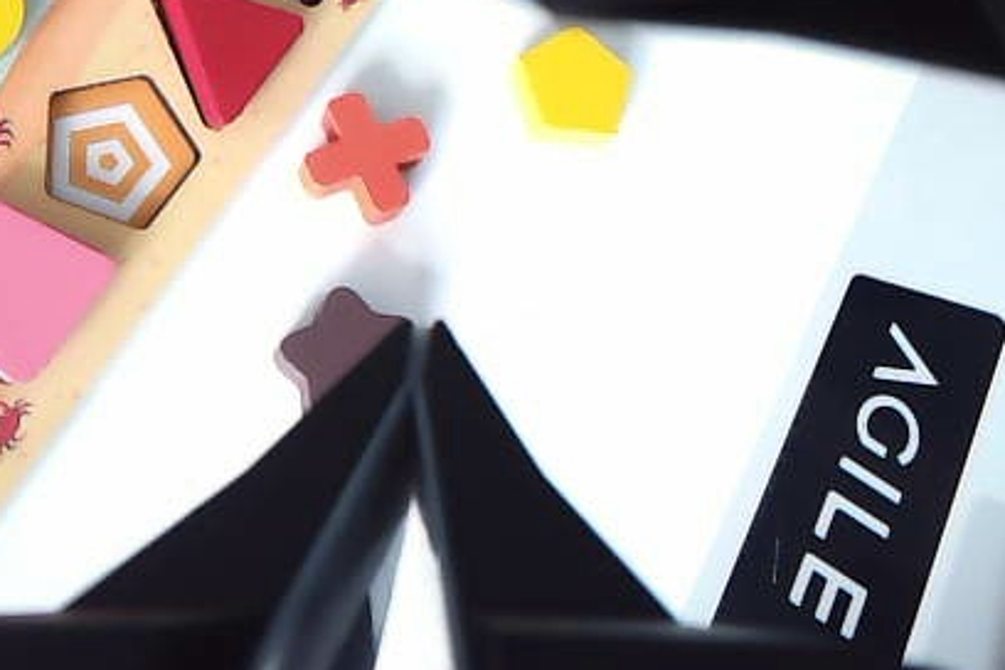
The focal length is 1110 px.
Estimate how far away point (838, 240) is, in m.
0.393
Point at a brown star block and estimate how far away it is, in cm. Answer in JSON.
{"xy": [333, 338], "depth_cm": 29.7}
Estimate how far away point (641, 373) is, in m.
0.347
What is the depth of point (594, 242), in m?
0.350
